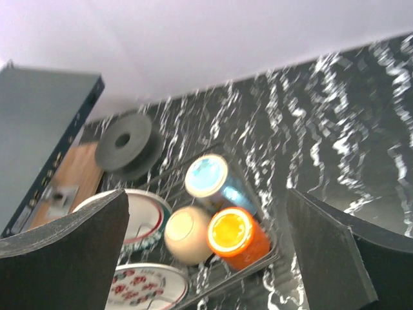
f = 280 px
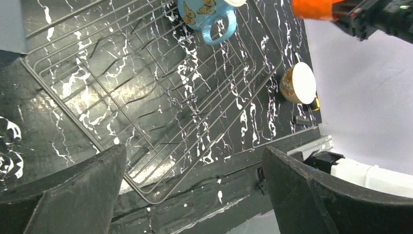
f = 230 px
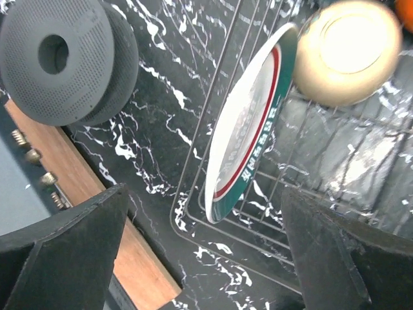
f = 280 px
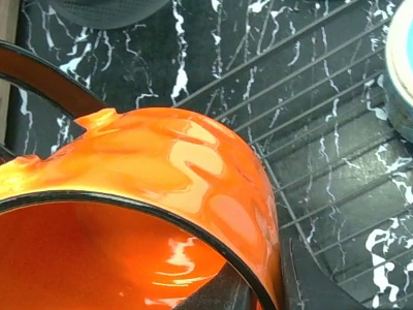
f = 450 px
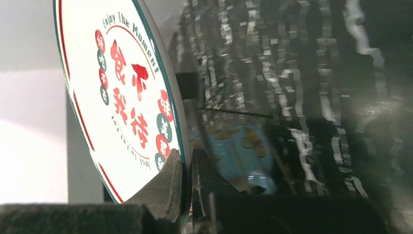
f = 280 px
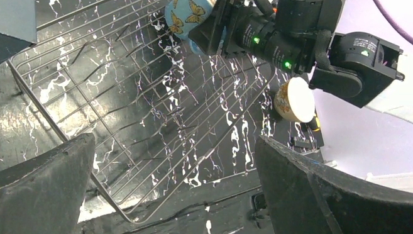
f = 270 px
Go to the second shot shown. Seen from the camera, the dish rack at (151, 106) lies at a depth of 43.2 centimetres.
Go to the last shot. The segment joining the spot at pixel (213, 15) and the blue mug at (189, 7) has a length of 5.9 centimetres.
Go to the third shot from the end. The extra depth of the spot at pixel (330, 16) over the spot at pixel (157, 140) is 27.2 centimetres.
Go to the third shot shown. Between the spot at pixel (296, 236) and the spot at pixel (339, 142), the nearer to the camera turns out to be the spot at pixel (296, 236).
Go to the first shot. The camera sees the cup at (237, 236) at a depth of 43.8 centimetres.
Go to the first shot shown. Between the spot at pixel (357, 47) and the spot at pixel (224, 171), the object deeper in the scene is the spot at pixel (357, 47).
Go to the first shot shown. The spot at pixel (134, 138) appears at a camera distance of 77.9 centimetres.
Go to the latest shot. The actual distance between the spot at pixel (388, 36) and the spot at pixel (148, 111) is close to 65.0 centimetres.
